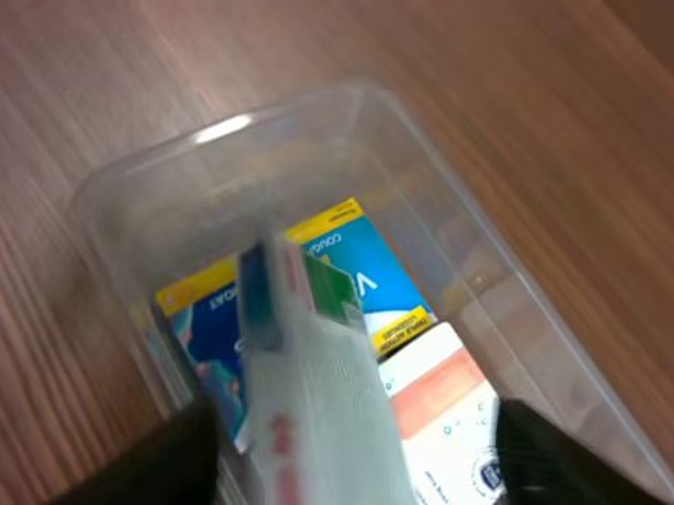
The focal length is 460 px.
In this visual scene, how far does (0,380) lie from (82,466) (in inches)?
2.14

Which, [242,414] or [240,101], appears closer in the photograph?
[242,414]

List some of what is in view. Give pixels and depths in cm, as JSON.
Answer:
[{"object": "white box", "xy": [325, 393], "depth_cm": 18.0}]

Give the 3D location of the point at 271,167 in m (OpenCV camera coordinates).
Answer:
(-0.039, -0.052, 0.285)

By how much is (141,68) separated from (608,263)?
33.8 centimetres

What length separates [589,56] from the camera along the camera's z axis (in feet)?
1.269

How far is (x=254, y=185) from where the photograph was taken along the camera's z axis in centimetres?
27.7

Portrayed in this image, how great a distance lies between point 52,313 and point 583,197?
1.128 ft

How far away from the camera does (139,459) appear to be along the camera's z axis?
6.7 centimetres

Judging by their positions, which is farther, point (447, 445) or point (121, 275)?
point (121, 275)

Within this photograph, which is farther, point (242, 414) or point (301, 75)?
point (301, 75)

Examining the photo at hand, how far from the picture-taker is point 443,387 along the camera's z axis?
0.203 m

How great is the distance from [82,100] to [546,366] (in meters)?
0.320

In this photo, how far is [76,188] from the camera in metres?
0.256

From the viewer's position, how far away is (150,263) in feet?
0.813

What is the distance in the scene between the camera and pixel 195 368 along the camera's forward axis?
0.666 ft

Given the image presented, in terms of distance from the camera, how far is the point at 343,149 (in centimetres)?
30.0

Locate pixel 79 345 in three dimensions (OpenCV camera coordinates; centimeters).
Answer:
(-12.4, 4.5, 22.8)
